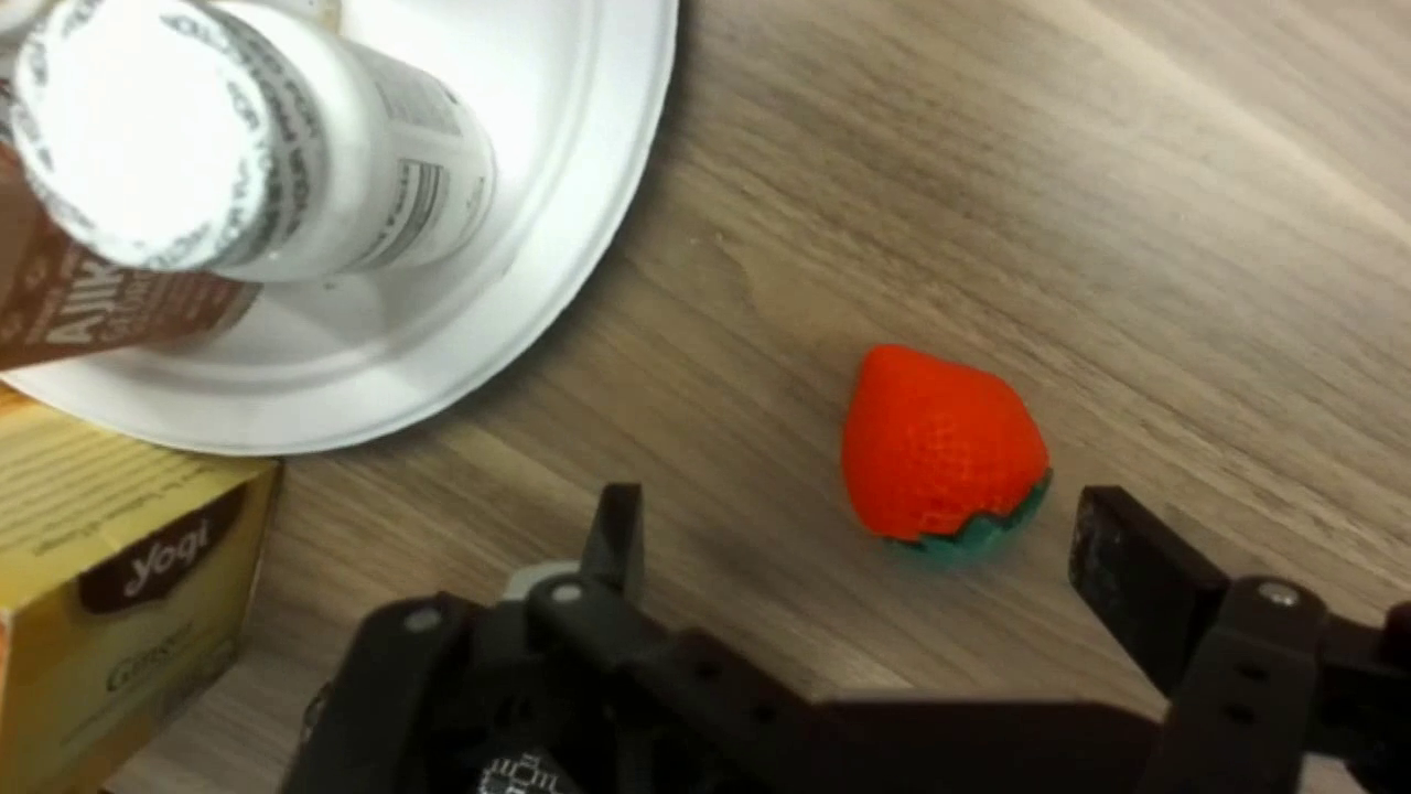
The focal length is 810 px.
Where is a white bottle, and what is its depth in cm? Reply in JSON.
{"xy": [247, 152], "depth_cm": 11.6}
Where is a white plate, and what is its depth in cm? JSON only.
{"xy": [355, 354], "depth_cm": 19.8}
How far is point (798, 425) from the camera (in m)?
0.204
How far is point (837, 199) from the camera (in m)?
0.190
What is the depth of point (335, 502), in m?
0.223
